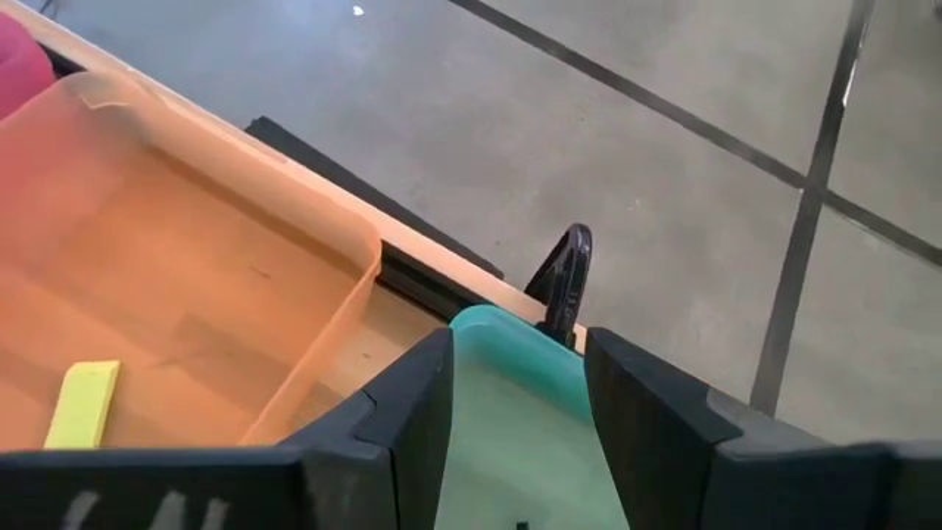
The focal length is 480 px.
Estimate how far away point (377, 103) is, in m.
1.44
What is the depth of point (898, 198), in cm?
170.1
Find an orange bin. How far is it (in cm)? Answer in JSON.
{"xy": [187, 267], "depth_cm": 27.5}
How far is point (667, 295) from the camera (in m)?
1.35
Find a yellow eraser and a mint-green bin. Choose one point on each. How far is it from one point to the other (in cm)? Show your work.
Yellow eraser: pixel (77, 427), depth ≈ 22.7 cm
Mint-green bin: pixel (527, 476), depth ≈ 26.2 cm
Gap across the image ≈ 22.3 cm
Depth gap = 26.2 - 22.7 = 3.5 cm
Straight-line distance = √(gap across the image² + depth gap²) = √(22.3² + 3.5²) = 22.6 cm
